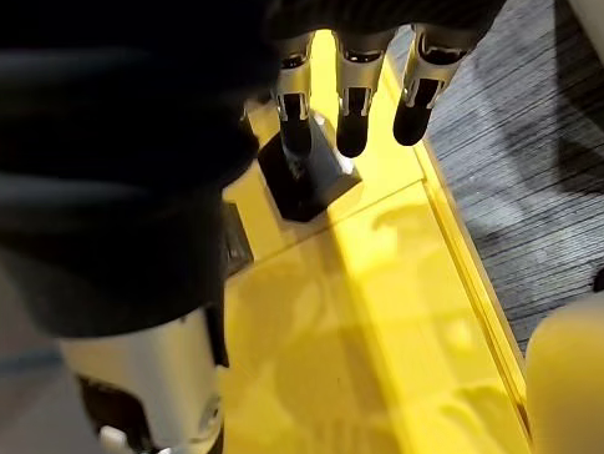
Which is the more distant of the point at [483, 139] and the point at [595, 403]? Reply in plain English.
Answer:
The point at [483, 139] is deeper.
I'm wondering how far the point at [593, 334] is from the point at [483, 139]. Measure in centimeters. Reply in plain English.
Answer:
My estimate is 54 centimetres.
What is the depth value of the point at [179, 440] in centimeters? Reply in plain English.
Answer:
Close to 7 centimetres.
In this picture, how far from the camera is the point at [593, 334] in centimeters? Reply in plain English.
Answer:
Its depth is about 8 centimetres.
